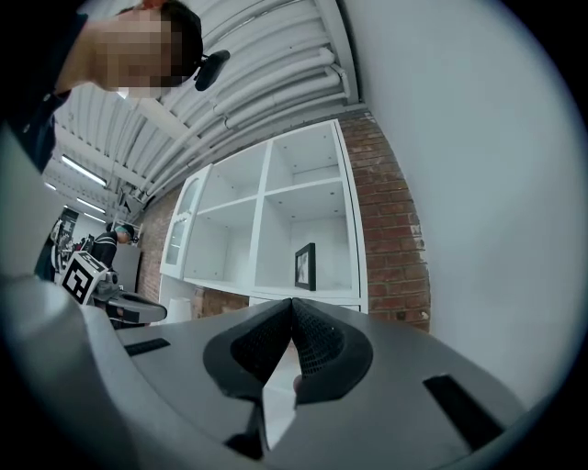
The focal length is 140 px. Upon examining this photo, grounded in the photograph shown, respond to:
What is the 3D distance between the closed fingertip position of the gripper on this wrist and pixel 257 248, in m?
0.305

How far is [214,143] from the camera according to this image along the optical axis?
3.885 feet

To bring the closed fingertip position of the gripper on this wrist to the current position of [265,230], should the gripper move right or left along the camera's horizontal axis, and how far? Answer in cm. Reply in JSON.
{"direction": "left", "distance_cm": 8.1}

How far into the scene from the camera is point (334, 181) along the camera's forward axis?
14.46 inches

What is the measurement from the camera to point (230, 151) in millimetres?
1286

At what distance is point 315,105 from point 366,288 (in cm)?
126.5

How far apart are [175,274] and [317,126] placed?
0.899 meters

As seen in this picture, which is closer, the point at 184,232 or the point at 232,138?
the point at 184,232

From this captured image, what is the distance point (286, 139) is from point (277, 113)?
0.687m

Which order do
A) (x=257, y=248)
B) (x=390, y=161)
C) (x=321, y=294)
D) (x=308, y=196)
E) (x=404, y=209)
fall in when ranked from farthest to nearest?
(x=390, y=161), (x=404, y=209), (x=308, y=196), (x=257, y=248), (x=321, y=294)

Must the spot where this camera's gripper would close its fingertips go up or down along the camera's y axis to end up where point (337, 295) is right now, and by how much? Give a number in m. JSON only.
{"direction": "down", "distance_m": 0.082}

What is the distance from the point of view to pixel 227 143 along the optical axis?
118.4 centimetres

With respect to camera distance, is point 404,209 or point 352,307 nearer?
point 352,307

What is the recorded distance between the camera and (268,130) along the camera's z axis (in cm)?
109.4

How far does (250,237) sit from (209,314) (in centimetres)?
61.6

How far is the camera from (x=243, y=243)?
73.0cm

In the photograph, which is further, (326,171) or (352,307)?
(326,171)

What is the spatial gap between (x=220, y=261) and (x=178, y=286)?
1.136 ft

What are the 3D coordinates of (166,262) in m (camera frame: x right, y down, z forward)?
(-0.693, 0.166, 0.595)

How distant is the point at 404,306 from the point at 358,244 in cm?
41.5

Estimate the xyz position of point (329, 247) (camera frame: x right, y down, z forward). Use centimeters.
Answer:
(14.8, 6.0, 55.6)

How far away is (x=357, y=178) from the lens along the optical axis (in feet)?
2.171

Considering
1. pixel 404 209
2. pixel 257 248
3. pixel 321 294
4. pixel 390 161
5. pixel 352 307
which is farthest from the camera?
pixel 390 161

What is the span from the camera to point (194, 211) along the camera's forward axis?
59.4cm

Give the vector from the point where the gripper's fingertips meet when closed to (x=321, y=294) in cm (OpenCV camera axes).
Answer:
(6.9, 8.4, 18.3)

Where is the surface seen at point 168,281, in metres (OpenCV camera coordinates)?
(-0.732, 0.286, 0.626)

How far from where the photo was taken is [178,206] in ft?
2.335
